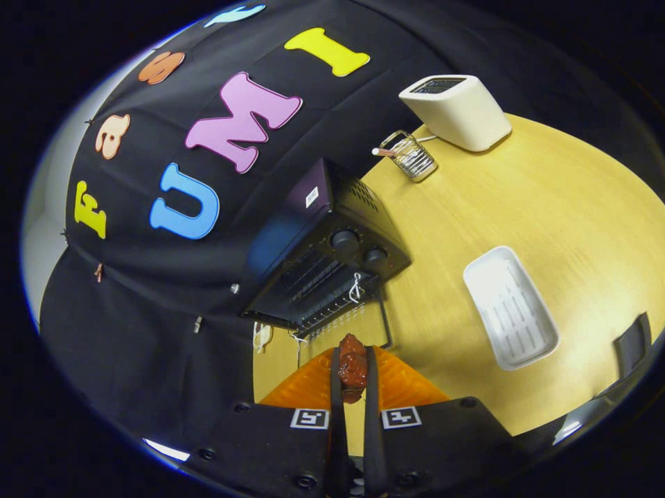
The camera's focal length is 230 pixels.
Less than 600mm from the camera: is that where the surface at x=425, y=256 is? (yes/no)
yes

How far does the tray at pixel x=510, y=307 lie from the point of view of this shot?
Maybe 194mm.

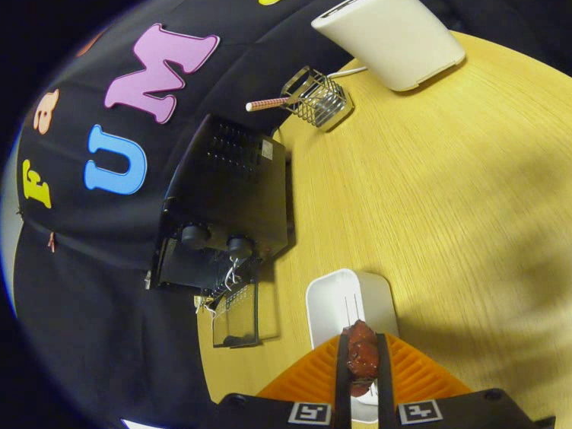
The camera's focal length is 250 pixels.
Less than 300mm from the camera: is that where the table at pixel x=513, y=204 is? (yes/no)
yes

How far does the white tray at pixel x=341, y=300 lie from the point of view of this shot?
Maybe 232mm.

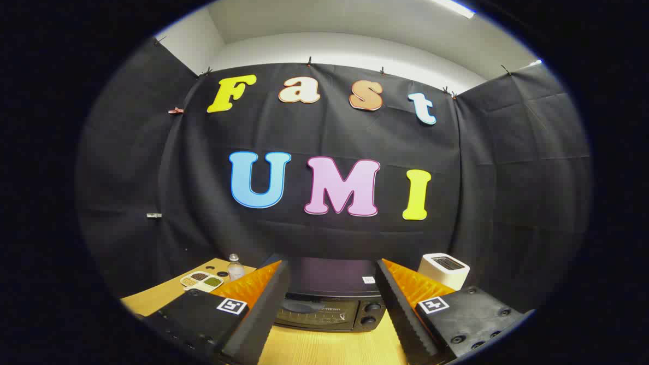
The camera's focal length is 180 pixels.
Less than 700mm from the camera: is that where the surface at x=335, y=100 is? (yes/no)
no

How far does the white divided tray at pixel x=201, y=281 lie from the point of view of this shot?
Maybe 469mm.

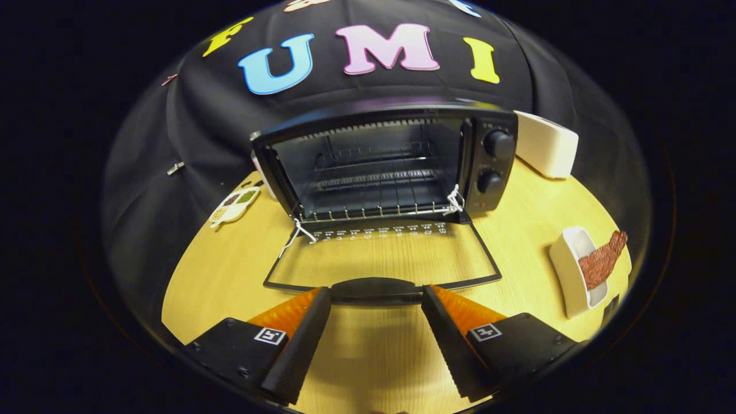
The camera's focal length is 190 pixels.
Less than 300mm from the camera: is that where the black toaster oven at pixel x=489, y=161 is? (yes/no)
yes

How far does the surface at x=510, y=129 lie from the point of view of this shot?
Maybe 159mm.

